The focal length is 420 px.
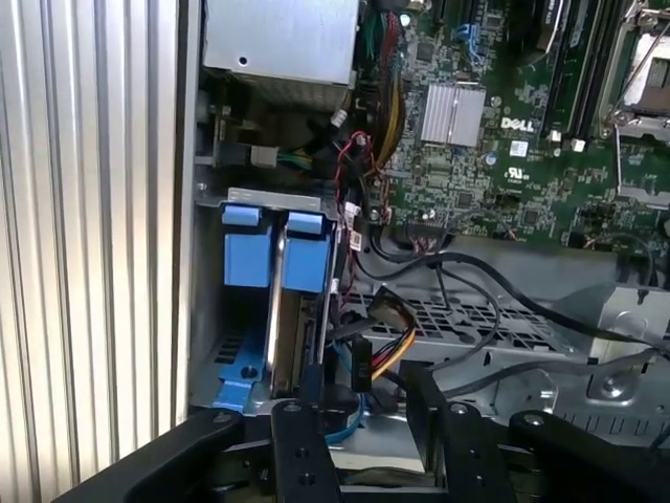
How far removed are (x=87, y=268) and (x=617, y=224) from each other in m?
0.463

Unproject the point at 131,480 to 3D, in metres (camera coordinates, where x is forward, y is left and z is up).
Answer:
(0.080, 0.040, -0.044)

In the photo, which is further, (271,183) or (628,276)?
(628,276)

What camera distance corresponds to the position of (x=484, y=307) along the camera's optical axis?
368 mm

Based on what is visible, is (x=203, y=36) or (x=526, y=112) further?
(x=526, y=112)

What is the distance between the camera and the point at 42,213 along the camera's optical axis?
1.155 feet

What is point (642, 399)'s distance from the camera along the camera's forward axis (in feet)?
0.977

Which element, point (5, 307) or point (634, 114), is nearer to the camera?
point (634, 114)

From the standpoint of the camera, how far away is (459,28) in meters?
0.299

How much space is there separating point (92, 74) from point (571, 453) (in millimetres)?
390

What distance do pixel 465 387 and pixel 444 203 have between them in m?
0.145

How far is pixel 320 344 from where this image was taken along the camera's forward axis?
229 millimetres

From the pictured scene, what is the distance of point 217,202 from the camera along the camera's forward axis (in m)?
0.201

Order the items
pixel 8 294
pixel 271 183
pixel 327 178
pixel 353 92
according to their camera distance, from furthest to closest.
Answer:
pixel 8 294, pixel 353 92, pixel 327 178, pixel 271 183

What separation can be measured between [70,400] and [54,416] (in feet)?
0.073

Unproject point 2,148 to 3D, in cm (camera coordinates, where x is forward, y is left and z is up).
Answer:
(34.1, 27.8, 9.0)

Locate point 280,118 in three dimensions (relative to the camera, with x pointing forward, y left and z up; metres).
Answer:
(0.323, 0.044, 0.108)

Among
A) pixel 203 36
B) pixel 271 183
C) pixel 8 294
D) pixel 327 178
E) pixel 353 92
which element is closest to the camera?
pixel 203 36

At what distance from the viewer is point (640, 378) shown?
293 millimetres

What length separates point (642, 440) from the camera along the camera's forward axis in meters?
0.306

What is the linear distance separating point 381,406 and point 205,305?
0.432 feet

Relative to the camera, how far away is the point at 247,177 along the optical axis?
0.242 metres

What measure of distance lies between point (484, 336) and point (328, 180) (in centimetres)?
16.0
